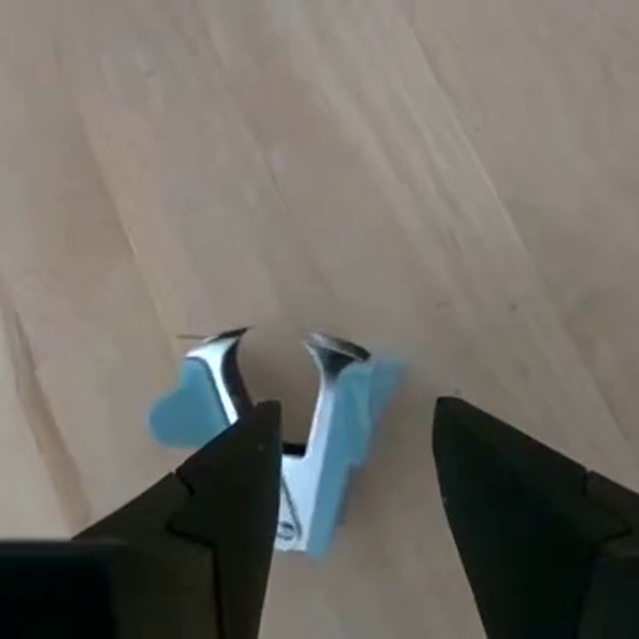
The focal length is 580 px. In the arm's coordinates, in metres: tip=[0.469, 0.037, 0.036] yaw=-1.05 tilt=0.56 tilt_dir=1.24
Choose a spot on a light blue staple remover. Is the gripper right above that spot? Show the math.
Light blue staple remover: pixel (325, 465)
Where the gripper would land: (371, 417)
Gap right in the picture ≈ -0.011 m
Gap up in the picture ≈ -0.011 m
Picture right, in the arm's axes = (cos(yaw), sin(yaw)) = (cos(-1.05), sin(-1.05)) = (0.498, -0.867)
Picture up, in the arm's axes = (-sin(yaw), cos(yaw)) = (0.867, 0.498)
Move = gap right × picture right + gap up × picture up = -0.011 × (0.498, -0.867) + (-0.011) × (0.867, 0.498) = (-0.015, 0.004) m
New position = tip + move = (0.469, 0.037) + (-0.015, 0.004) = (0.454, 0.041) m
Length of the move = √((-0.015)² + 0.004²) = 0.016 m
Lined up (within 0.02 m)? 0.016 < 0.02, so yes
